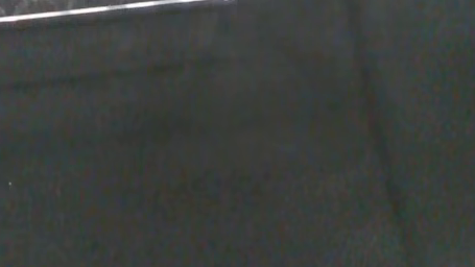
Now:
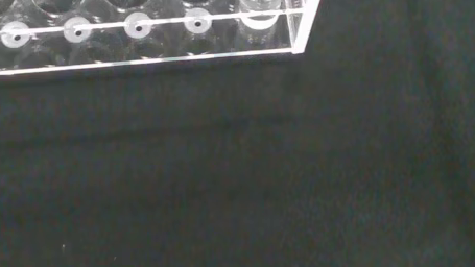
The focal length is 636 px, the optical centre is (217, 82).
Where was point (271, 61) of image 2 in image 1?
[206, 7]
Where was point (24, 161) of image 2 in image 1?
out of view
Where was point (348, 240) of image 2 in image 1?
[273, 168]
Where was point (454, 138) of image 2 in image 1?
[374, 72]
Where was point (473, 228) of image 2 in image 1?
[389, 154]
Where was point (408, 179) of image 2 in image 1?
[330, 112]
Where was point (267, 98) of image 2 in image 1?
[200, 41]
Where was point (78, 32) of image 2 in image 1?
out of view
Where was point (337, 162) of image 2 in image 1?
[265, 98]
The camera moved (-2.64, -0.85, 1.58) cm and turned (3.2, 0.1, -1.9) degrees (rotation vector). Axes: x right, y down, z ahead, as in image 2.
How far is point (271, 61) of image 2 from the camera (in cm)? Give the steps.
Same point in image 1: (206, 7)
Lens distortion: small
With the camera's turn undone = (206, 7) rotated by (-3.2, -0.1, 1.9) degrees = (207, 42)
Parallax in x = 207 − 271 = -64 px
Pixels from centre = 207 − 217 = -10 px
Depth = (focal length × move right − pixels from centre × move ahead) / parallax = (636 × (-2.64) − (-10) × 1.58) / (-64) = (-1679.04 − (-15.8)) / (-64) = -1663.24 / (-64) = 26.0 cm
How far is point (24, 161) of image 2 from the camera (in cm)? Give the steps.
Same point in image 1: out of view, so can't triangulate
Estimated depth ≈ 23.7 cm
